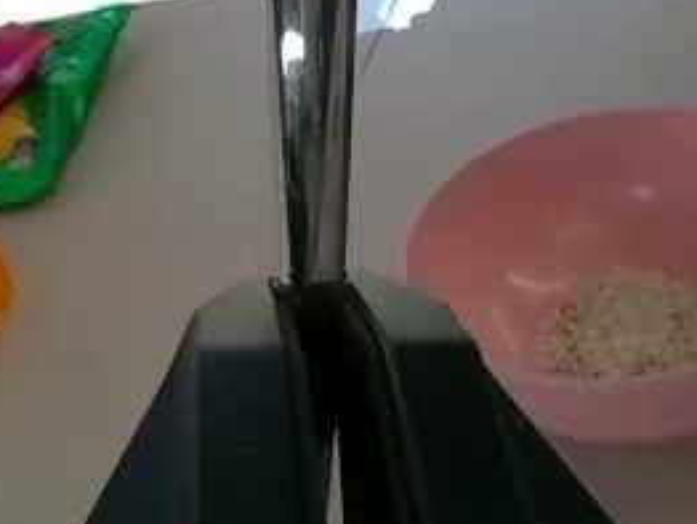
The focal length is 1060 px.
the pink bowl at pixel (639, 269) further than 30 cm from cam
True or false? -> true
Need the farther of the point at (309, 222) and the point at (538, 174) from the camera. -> Probably the point at (538, 174).
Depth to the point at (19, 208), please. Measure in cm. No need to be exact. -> About 57 cm.
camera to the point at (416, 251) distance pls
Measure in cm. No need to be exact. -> About 36 cm from the camera.
